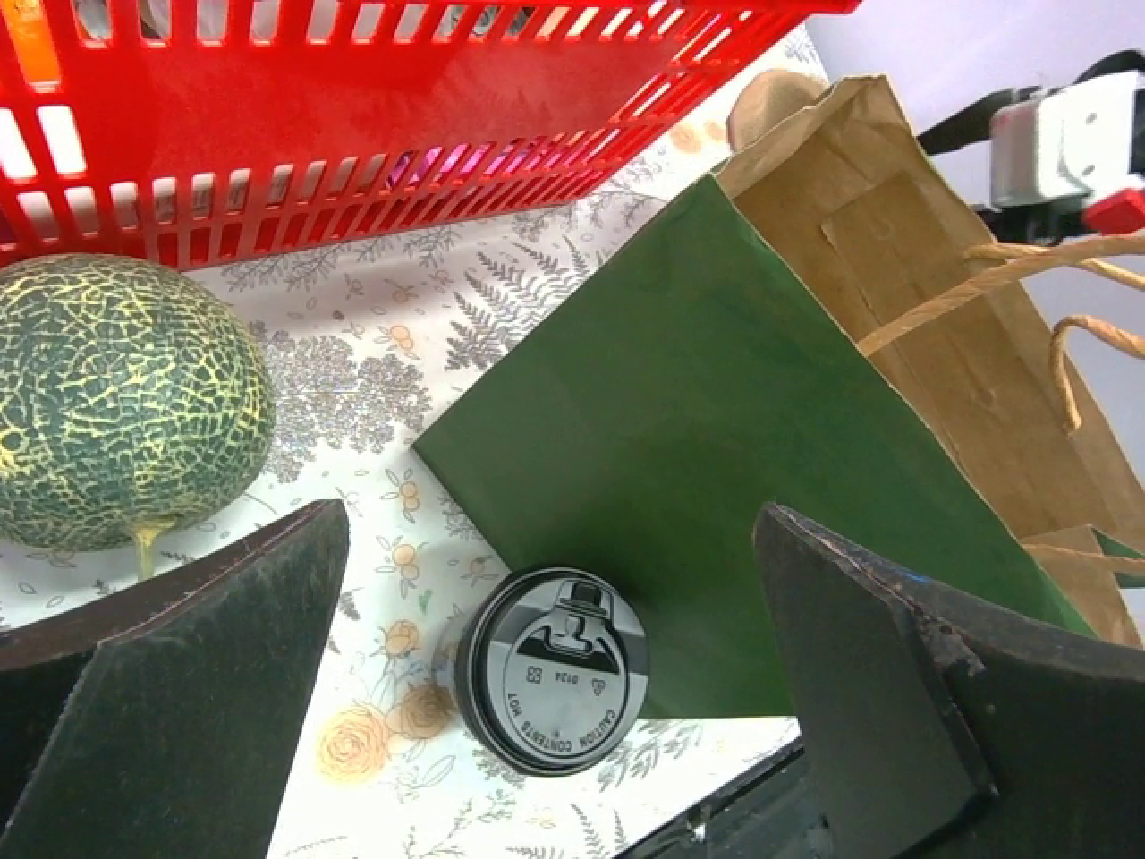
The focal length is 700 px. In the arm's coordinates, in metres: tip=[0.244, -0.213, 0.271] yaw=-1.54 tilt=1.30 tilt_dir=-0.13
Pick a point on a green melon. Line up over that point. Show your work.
Green melon: at (136, 403)
Where the gripper would land: (310, 631)
Gap right in the picture: about -0.088 m
Gap up in the picture: about 0.059 m
Picture right, in the arm's axes = (cos(yaw), sin(yaw)) = (cos(-1.54), sin(-1.54)) = (0.031, -1.000)
Picture up, in the arm's axes = (-sin(yaw), cos(yaw)) = (1.000, 0.031)
Move = gap right * picture right + gap up * picture up = -0.088 * (0.031, -1.000) + 0.059 * (1.000, 0.031) = (0.056, 0.090) m
New position = tip + move = (0.244, -0.213) + (0.056, 0.090) = (0.300, -0.123) m
Distance to move = sqrt(0.056^2 + 0.090^2) = 0.106 m
Lined up before moving (within 0.02 m)? 0.106 >= 0.02, so no
